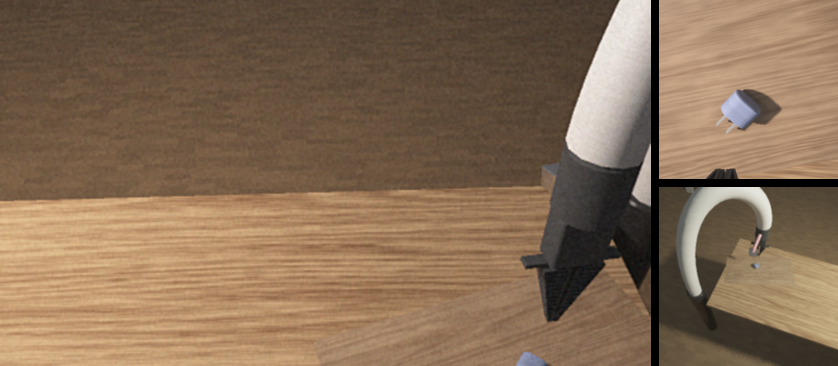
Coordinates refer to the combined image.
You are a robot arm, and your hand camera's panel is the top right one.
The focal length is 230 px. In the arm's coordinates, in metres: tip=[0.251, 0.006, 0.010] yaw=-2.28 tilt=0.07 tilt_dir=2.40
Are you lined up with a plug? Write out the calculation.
Plug: pixel (740, 110)
Going straight down, the gripper lands at: (741, 113)
Error right in the picture ≈ -0.001 m
Error up in the picture ≈ 0.003 m
Picture right, in the arm's axes = (cos(yaw), sin(yaw)) = (cos(-2.28), sin(-2.28)) = (-0.651, -0.759)
Picture up, in the arm's axes = (-sin(yaw), cos(yaw)) = (0.759, -0.651)
Move = error right × picture right + error up × picture up = -0.001 × (-0.651, -0.759) + 0.003 × (0.759, -0.651) = (0.003, -0.001) m
New position = tip + move = (0.251, 0.006) + (0.003, -0.001) = (0.254, 0.005) m
Length of the move = √(0.003² + (-0.001)²) = 0.003 m
Lined up (within 0.02 m)? 0.003 < 0.02, so yes
